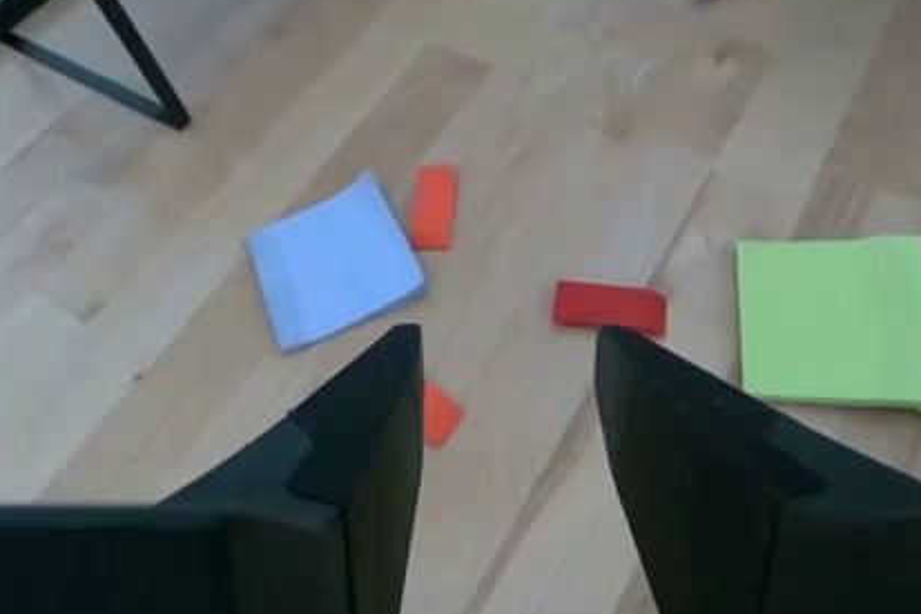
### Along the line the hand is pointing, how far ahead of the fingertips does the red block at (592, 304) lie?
About 201 mm.

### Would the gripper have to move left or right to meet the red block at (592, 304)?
Right.

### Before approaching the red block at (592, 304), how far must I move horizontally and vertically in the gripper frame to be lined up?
Right by 55 mm, then down by 86 mm.

